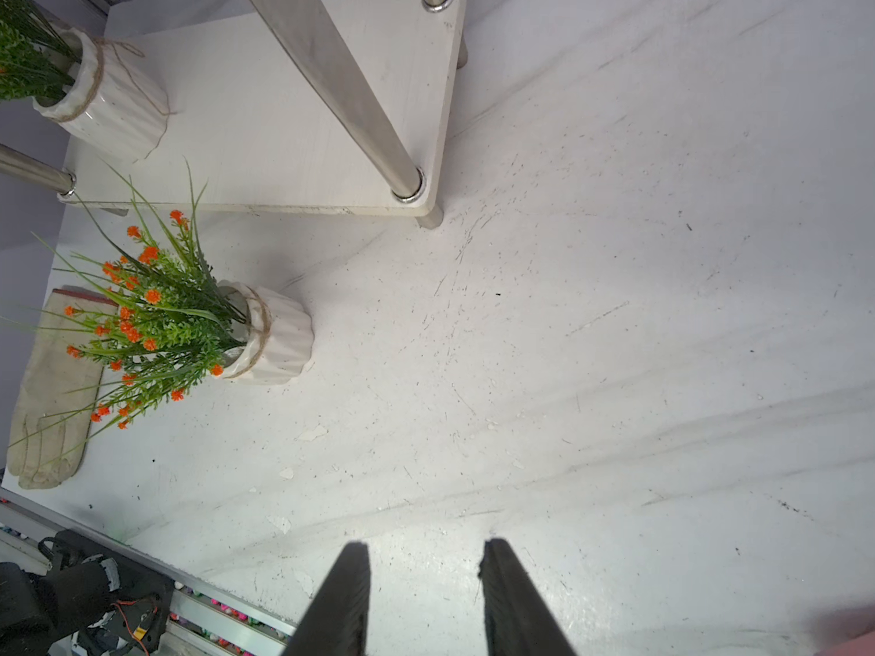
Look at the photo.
Q: Determine how far the end effector tips are from the loose orange plant at pixel (186, 324). Use centimeters.
A: approx 25.5 cm
